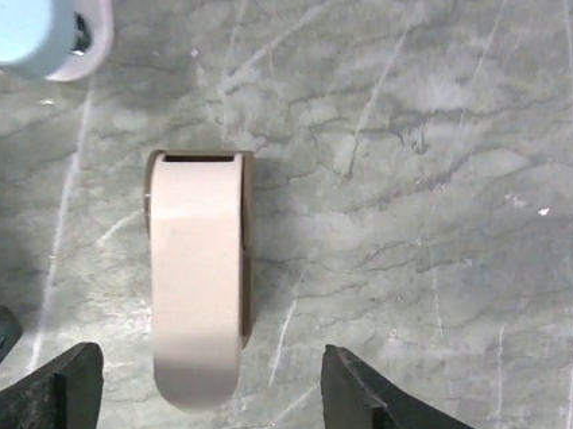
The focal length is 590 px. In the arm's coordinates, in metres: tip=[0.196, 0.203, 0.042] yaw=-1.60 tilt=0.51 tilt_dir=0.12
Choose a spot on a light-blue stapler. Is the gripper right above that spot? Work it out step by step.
Light-blue stapler: at (31, 14)
Where the gripper would land: (211, 361)
Error right in the image ≈ -0.035 m
Error up in the image ≈ 0.081 m
Image right, in the arm's axes = (cos(yaw), sin(yaw)) = (cos(-1.60), sin(-1.60)) = (-0.029, -1.000)
Image up, in the arm's axes = (-sin(yaw), cos(yaw)) = (1.000, -0.029)
Move = error right × image right + error up × image up = -0.035 × (-0.029, -1.000) + 0.081 × (1.000, -0.029) = (0.082, 0.033) m
New position = tip + move = (0.196, 0.203) + (0.082, 0.033) = (0.278, 0.236) m
Distance to move = √(0.082² + 0.033²) = 0.088 m
Lined up (within 0.02 m)? 0.088 ≥ 0.02, so no
